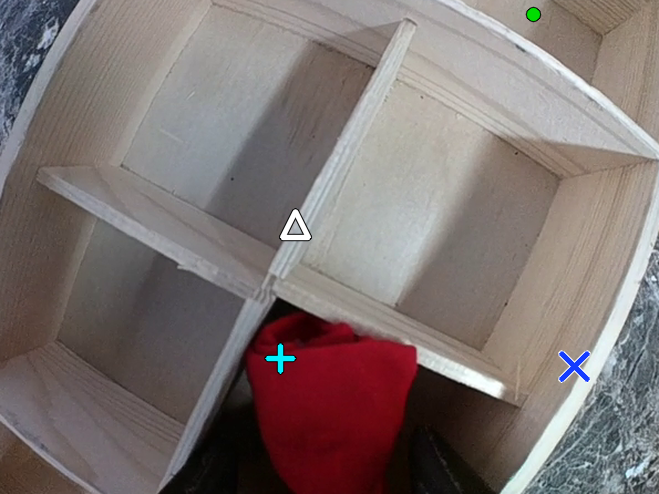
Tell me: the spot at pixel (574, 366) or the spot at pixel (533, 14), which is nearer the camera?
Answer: the spot at pixel (574, 366)
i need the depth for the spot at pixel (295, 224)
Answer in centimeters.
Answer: 8.5cm
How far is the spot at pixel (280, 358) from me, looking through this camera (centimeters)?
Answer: 7.3cm
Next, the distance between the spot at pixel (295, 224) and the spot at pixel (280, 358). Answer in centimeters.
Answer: 3.0cm
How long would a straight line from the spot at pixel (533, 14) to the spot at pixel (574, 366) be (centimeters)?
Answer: 13.1cm
